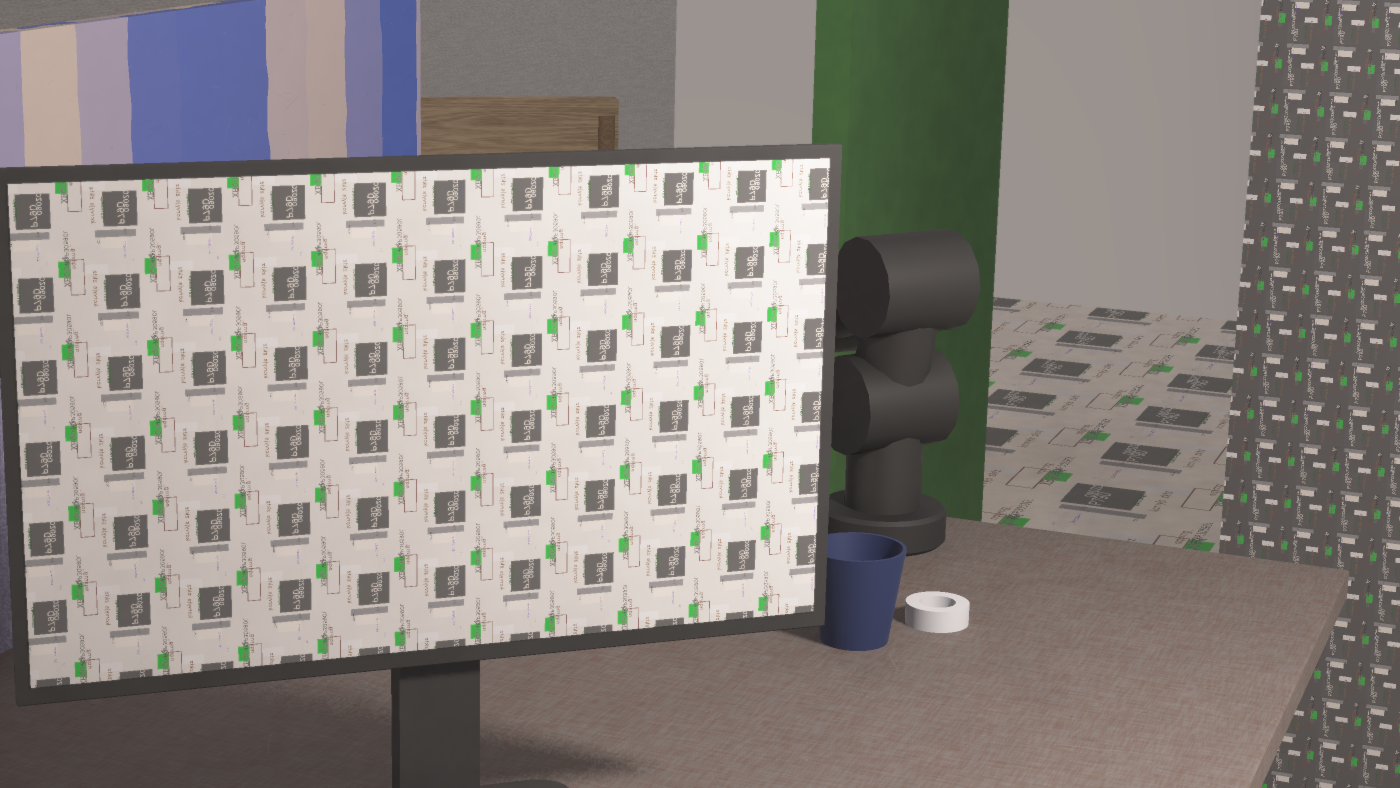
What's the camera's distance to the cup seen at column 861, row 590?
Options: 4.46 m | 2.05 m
2.05 m
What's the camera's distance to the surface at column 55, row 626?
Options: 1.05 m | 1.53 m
1.53 m
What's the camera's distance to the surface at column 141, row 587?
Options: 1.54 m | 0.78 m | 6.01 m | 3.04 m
1.54 m
